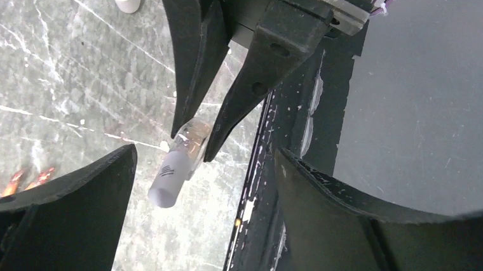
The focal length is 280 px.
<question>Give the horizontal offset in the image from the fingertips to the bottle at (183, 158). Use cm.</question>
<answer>Left: 1.4 cm</answer>
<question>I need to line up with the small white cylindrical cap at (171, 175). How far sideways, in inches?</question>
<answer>Left: 0.7 in</answer>
